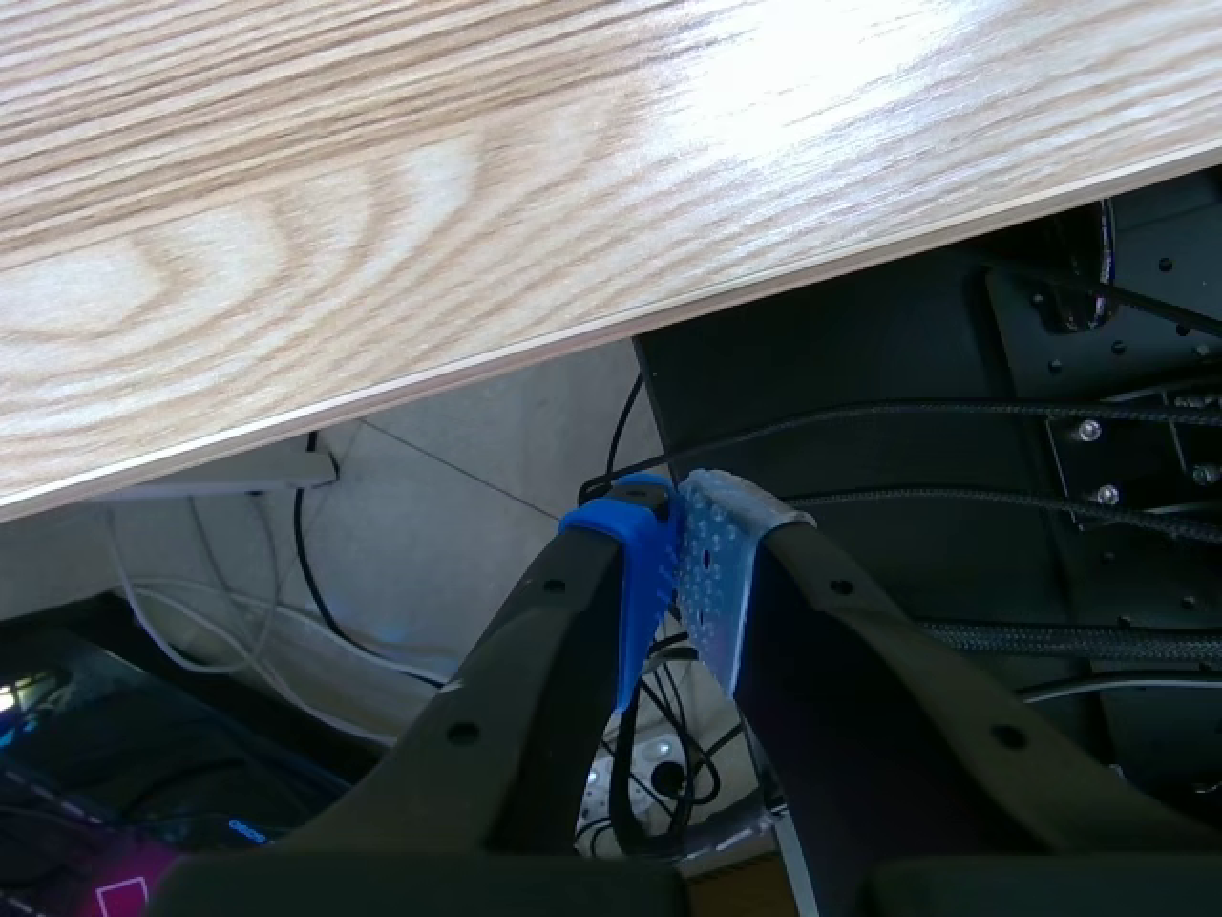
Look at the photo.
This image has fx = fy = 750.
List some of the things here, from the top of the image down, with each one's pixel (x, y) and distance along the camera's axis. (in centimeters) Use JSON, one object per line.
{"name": "black cable", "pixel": [1053, 690], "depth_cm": 29.8}
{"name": "black cable", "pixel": [188, 774], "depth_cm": 78.4}

